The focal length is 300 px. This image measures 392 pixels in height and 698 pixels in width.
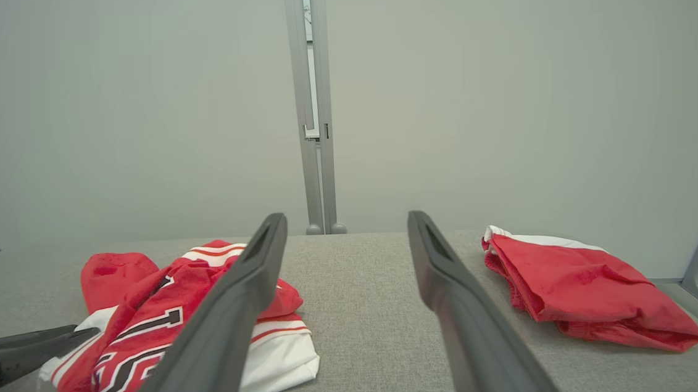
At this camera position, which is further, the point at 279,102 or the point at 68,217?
the point at 68,217

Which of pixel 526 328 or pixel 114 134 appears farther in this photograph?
pixel 114 134

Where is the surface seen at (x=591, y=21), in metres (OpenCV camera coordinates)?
(0.501, -0.362, 0.627)

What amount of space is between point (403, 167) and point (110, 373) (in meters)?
0.67

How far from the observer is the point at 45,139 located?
2.357 feet

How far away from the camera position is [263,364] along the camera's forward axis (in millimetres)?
249

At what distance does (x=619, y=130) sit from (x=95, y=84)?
122.2cm

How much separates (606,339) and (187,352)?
0.35m

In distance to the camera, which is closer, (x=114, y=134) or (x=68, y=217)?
(x=114, y=134)

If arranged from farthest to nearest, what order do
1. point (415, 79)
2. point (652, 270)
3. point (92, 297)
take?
point (652, 270), point (415, 79), point (92, 297)

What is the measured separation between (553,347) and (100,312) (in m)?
0.43

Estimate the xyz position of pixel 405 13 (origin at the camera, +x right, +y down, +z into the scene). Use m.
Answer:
(0.118, -0.379, 0.634)

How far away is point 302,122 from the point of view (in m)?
0.71

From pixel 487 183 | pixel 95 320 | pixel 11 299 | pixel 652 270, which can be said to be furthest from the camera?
pixel 652 270

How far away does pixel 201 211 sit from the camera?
0.80 m

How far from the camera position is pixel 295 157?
29.30 inches

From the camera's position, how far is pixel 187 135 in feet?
2.37

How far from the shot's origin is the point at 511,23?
63.5 centimetres

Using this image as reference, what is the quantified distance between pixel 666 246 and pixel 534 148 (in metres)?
0.49

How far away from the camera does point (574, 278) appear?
0.31 metres

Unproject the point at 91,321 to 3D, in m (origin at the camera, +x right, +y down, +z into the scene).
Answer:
(-0.247, 0.121, 0.273)

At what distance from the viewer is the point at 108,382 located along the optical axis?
171 mm

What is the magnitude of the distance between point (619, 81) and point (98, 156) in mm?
1242
